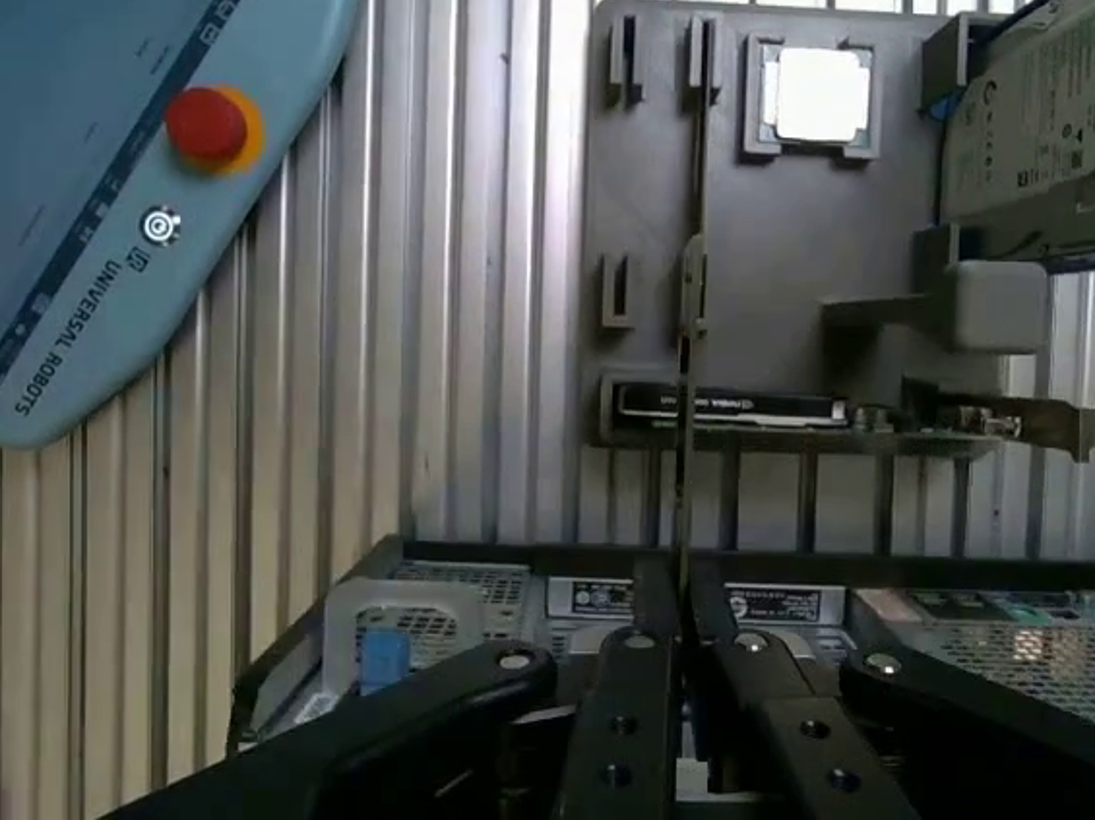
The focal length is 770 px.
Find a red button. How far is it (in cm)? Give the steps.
Pixel: (208, 130)
Endpoints: (206, 88), (206, 161)
Apparent size = 161 - 88 = 73 px
True size ~ 3.0 cm
Depth = focal length * true size / apparent size = 770 * 3.0 / 73 = 31.6 cm
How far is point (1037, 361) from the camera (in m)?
0.386
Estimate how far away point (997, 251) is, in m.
0.319
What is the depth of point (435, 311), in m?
0.371
